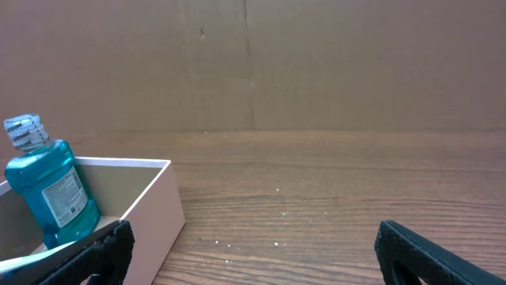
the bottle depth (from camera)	0.285 meters
